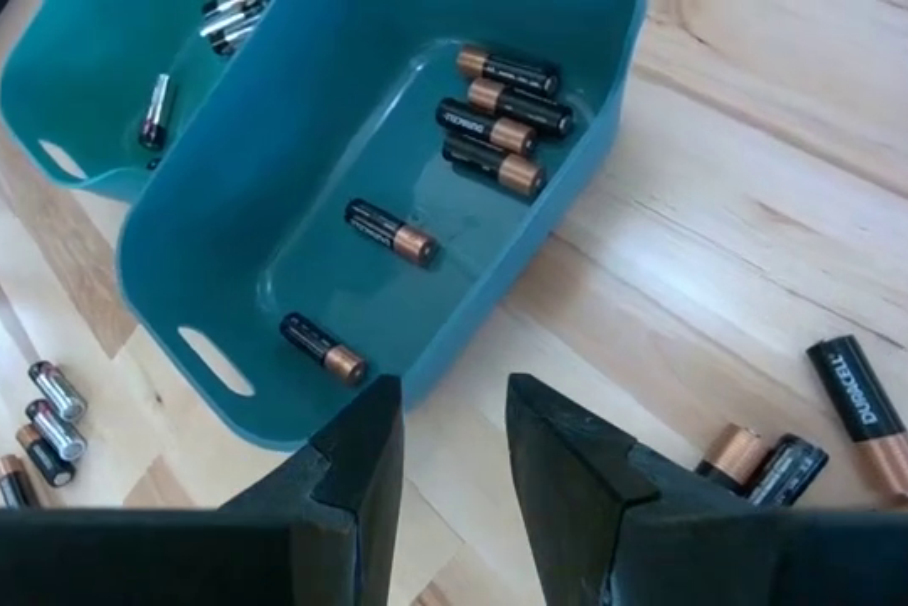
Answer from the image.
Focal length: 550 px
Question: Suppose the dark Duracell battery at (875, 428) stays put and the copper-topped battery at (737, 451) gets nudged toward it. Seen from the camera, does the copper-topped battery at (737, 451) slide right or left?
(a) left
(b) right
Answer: (b)

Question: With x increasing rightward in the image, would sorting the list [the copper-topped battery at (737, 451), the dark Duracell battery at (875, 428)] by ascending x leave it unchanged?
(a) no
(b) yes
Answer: (b)

